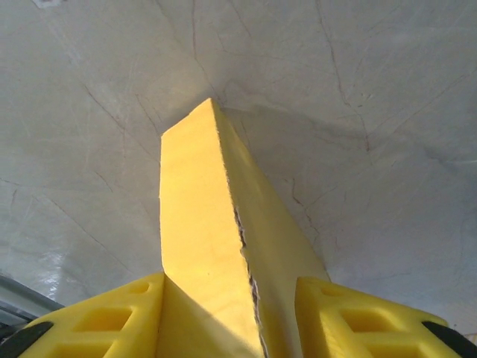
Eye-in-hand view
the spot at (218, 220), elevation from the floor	6.8 cm
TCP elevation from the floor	8.0 cm
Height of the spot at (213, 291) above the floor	8.8 cm
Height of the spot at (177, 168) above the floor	3.6 cm
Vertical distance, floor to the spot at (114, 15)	0.0 cm
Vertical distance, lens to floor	12.0 cm
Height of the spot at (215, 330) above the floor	9.7 cm
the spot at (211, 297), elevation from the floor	9.0 cm
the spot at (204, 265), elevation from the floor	8.0 cm
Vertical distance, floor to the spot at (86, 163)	0.0 cm
